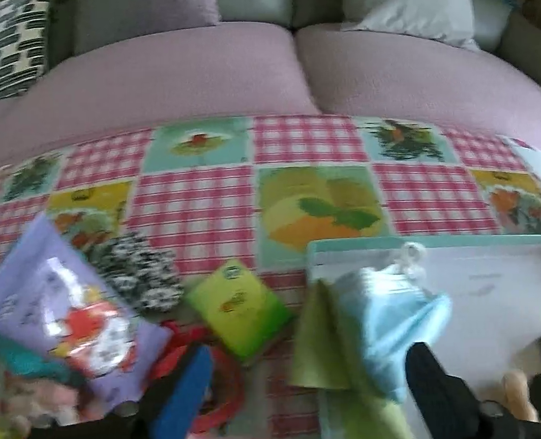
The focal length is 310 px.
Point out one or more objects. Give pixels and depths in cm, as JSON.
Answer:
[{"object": "blue pleated face mask", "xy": [384, 317], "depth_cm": 15.2}, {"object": "green cloth", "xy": [323, 348], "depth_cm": 16.5}]

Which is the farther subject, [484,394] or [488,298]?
[488,298]

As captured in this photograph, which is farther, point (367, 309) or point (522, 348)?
point (522, 348)

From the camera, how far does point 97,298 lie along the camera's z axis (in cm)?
14.0

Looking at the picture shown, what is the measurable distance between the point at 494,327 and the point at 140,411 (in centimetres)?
24.7

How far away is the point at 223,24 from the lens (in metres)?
0.692

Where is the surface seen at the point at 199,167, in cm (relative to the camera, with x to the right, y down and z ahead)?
(-7.4, -5.5, 31.6)

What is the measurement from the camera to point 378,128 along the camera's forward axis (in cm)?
35.8

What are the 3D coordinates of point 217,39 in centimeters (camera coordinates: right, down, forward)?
(-12.5, -39.8, 59.9)

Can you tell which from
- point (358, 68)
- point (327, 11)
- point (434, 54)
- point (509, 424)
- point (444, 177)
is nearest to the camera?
point (509, 424)

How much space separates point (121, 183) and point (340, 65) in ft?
1.410

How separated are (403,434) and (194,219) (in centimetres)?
23.2

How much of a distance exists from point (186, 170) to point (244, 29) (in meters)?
0.547

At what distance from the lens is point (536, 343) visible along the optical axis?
17.4 centimetres

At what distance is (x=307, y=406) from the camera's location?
0.173 m

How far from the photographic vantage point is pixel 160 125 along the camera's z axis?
0.383 meters

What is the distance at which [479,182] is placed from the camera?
0.301 m

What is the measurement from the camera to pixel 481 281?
215 millimetres
